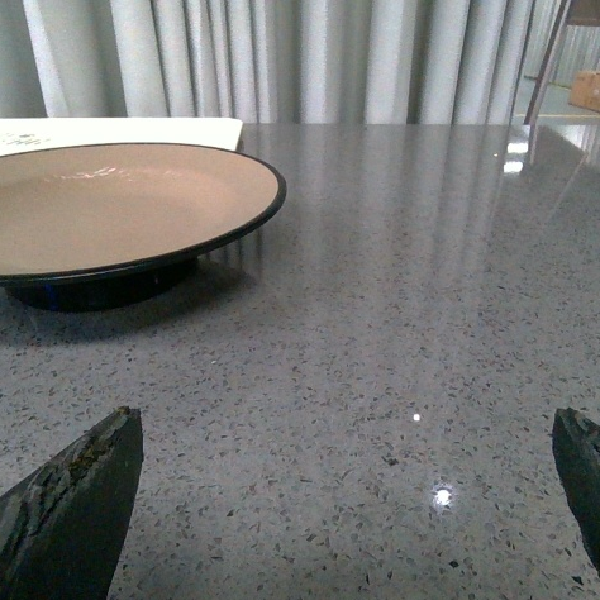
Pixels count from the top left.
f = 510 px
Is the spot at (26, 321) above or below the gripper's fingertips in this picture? above
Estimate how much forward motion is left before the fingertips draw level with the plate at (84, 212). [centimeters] 24.0 centimeters
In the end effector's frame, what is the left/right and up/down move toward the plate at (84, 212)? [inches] left: 5.8 inches and down: 1.5 inches
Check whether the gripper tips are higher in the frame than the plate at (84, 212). no
